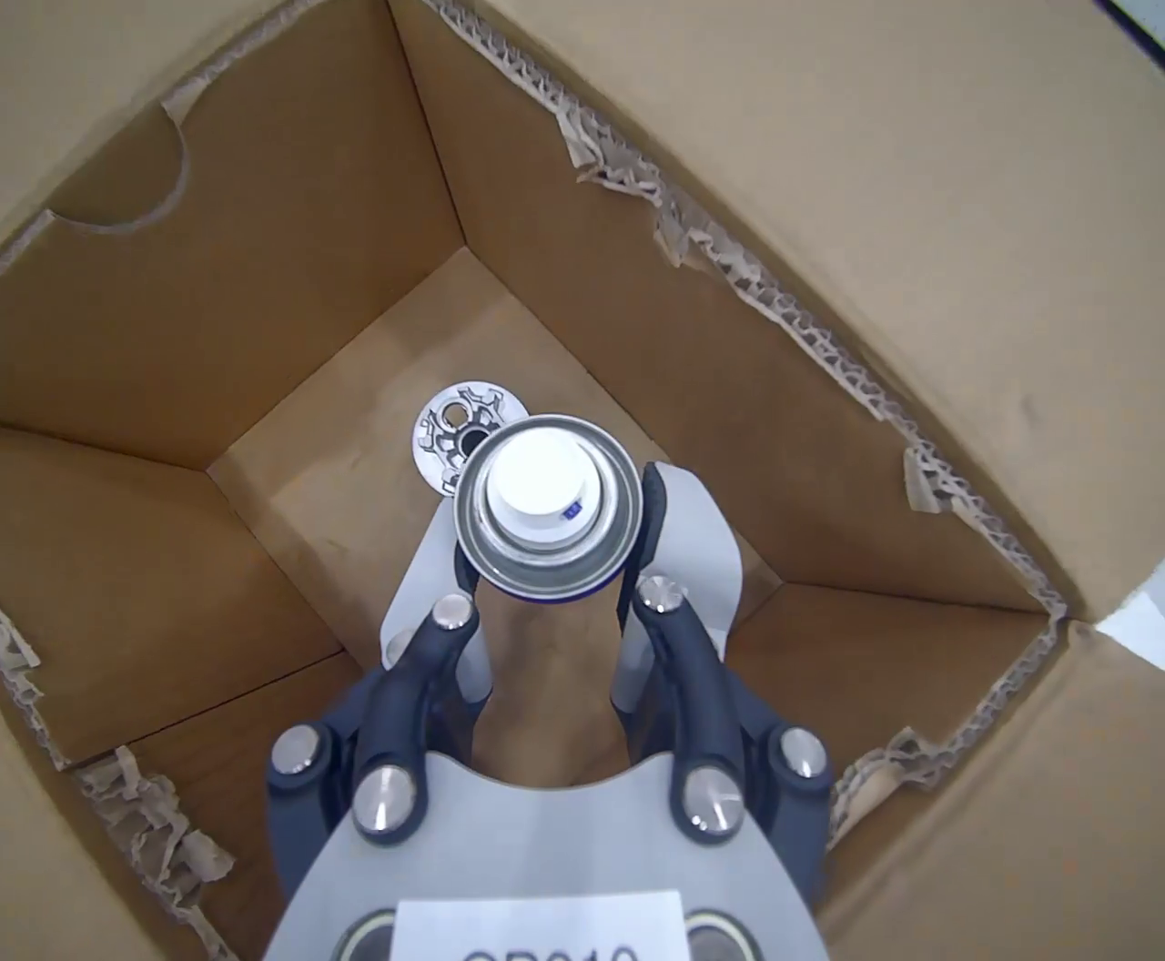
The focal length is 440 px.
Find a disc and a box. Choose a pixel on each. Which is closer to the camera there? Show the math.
Disc: pixel (446, 428), depth ~ 21.3 cm
Box: pixel (819, 227), depth ~ 11.3 cm
Comparison: 11.3 < 21.3
Closer: box
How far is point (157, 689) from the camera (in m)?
0.146
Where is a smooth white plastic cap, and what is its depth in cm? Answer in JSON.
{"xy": [532, 483], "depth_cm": 8.8}
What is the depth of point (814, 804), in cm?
6.4
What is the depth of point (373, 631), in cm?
25.3
